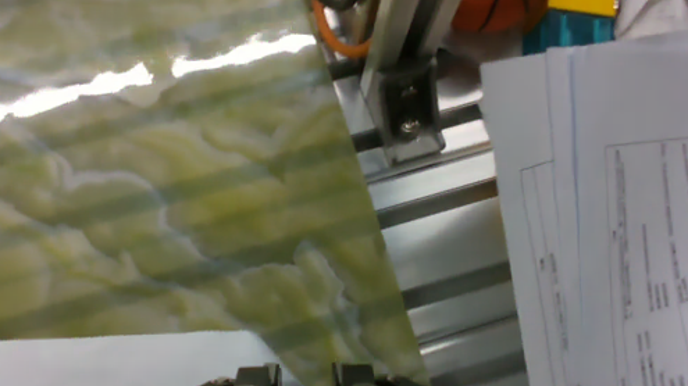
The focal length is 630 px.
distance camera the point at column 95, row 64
30.5 cm

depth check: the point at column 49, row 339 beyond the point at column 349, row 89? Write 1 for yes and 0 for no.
0

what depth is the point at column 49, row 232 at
28.1 cm

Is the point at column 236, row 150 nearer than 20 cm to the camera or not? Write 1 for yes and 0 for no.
0

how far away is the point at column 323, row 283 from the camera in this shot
28.8 cm

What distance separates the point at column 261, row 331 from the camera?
27.9 cm

